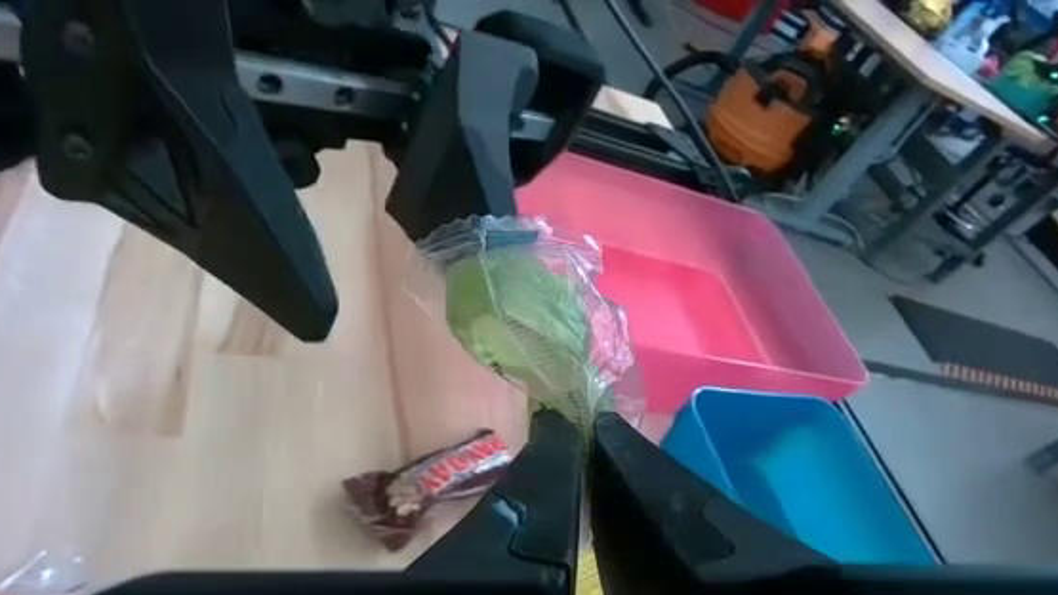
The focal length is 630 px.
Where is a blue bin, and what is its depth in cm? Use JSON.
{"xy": [773, 447], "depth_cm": 41.2}
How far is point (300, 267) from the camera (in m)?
0.110
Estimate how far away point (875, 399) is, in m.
2.215
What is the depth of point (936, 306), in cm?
304.0
